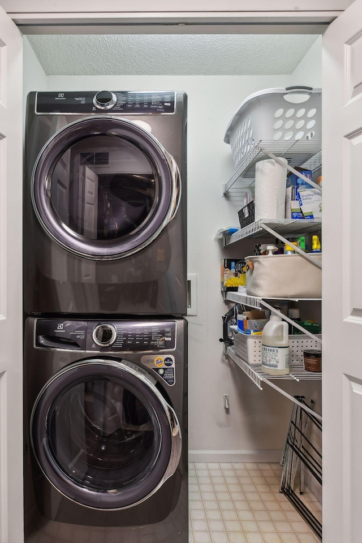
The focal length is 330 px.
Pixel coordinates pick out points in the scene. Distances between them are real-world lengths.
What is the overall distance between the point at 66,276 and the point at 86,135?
22.4 inches

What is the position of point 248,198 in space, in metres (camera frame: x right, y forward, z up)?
(0.36, 1.79, 0.39)

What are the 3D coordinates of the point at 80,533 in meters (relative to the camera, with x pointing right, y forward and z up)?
(-0.38, 1.27, -0.99)

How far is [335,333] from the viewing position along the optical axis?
109 centimetres

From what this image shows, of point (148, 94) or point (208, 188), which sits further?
point (208, 188)

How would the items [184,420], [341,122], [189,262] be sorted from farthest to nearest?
1. [189,262]
2. [184,420]
3. [341,122]

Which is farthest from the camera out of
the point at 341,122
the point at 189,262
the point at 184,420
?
the point at 189,262

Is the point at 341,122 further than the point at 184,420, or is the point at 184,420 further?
the point at 184,420

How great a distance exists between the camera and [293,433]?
1.70m

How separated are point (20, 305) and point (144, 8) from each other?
1071 millimetres

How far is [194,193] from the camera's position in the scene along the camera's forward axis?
6.70 feet

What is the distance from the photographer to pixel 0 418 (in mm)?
1038

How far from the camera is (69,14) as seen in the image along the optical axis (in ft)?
3.64

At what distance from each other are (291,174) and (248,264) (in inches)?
18.2

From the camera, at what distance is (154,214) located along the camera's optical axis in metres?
1.30

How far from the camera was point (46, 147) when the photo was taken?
1.31 m

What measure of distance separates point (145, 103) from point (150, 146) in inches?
7.4

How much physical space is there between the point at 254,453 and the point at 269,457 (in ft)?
0.30

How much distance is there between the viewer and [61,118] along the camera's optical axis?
4.37ft

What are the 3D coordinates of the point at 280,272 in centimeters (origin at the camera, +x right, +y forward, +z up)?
(41, 139, -1)

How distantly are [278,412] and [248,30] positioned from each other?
1936mm

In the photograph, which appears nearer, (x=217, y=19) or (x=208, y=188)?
(x=217, y=19)

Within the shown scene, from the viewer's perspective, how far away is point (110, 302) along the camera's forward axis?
1.33 m
